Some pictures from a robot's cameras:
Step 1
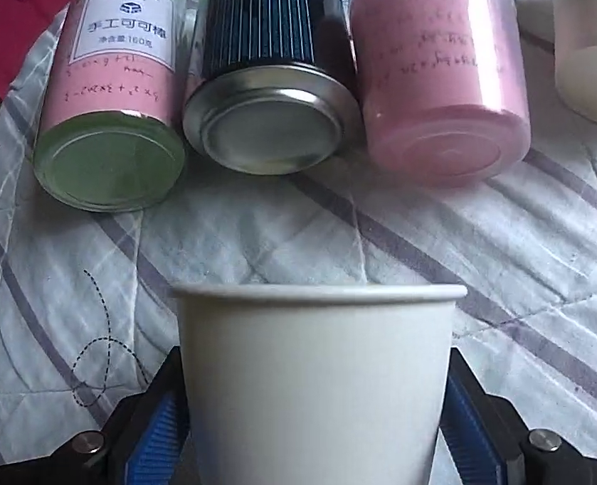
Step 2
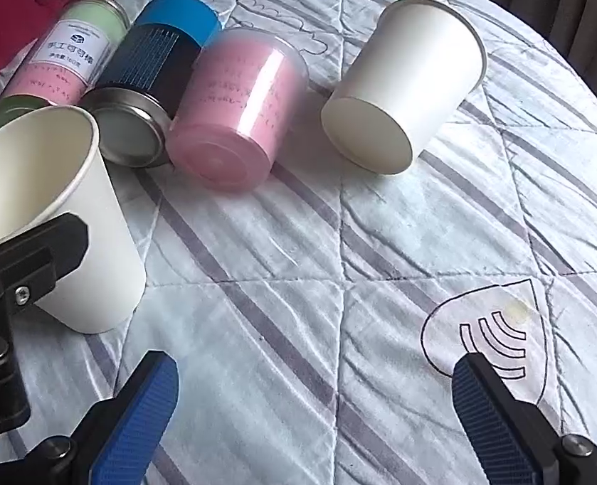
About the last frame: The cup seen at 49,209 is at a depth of 12 centimeters.
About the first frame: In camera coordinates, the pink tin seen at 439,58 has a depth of 12 centimeters.
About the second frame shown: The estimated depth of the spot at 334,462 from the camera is 16 centimeters.
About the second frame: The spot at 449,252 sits 20 centimeters from the camera.
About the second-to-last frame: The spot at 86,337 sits 17 centimeters from the camera.
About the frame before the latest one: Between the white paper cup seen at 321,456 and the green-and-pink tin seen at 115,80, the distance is 14 centimeters.
